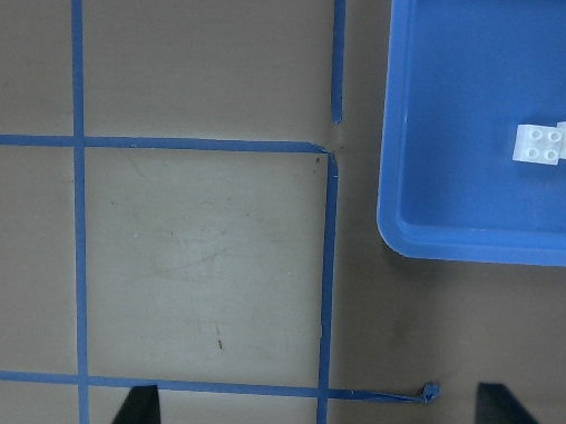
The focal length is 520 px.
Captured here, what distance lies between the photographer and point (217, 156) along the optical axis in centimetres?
48.5

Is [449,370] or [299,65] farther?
[449,370]

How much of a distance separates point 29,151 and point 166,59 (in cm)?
16.1

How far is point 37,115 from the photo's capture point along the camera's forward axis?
48.9 cm

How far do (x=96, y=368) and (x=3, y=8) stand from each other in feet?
1.18

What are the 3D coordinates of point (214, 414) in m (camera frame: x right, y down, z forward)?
(-0.069, 0.204, 0.523)

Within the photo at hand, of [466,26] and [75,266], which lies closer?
[466,26]

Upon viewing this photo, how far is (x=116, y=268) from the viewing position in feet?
1.66

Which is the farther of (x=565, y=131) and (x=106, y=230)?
(x=106, y=230)

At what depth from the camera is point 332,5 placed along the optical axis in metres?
0.46

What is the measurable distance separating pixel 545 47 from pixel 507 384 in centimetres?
31.7

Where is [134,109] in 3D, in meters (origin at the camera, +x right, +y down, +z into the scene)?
(-0.140, -0.097, 0.484)

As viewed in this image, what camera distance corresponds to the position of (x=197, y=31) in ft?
1.54

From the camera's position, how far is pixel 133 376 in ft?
1.72

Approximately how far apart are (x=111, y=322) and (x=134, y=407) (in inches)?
16.22

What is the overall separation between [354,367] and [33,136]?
0.38 metres

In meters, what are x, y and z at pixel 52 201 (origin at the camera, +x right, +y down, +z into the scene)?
(-0.224, -0.010, 0.501)

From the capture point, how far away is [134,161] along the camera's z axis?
1.611ft

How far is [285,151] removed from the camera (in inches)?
18.91

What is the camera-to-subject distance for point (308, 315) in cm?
50.2

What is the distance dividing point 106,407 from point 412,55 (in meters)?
0.46
